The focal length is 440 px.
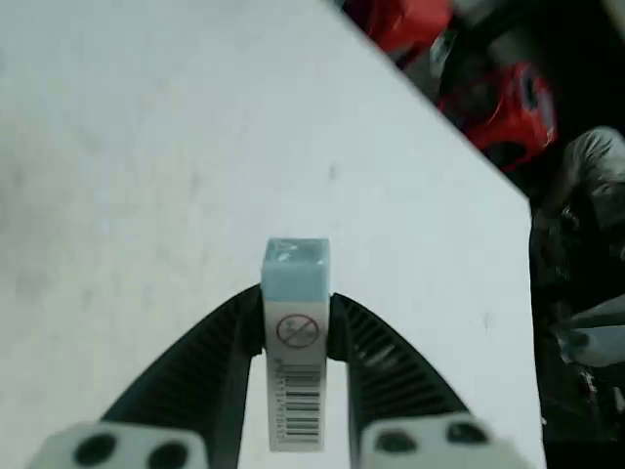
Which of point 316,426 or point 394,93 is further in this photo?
point 394,93

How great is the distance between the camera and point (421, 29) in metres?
1.212

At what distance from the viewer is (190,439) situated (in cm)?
7.6

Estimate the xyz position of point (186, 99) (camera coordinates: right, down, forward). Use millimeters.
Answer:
(-100, -99, 322)

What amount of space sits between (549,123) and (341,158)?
1398 mm

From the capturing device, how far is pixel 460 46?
1903mm

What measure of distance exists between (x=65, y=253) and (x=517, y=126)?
1546mm

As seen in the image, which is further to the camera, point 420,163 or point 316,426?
point 420,163

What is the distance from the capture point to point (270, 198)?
345 mm

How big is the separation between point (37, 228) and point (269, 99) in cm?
20.1

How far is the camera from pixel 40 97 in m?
0.262

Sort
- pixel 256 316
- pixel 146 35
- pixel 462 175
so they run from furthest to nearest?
1. pixel 462 175
2. pixel 146 35
3. pixel 256 316

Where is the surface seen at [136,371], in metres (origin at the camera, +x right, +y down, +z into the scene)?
(-0.107, 0.078, 0.254)

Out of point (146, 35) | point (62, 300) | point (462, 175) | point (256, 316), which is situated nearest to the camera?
point (256, 316)

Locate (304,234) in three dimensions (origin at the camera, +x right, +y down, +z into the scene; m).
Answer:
(-0.015, 0.000, 0.354)

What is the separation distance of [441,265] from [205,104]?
272mm

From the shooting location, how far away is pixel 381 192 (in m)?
0.425

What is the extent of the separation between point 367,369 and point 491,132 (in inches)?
64.32

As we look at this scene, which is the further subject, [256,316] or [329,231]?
[329,231]

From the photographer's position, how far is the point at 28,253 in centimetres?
23.9

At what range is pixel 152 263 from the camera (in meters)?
0.277

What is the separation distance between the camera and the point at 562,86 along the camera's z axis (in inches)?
73.06

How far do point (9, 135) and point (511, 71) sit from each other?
161.1cm
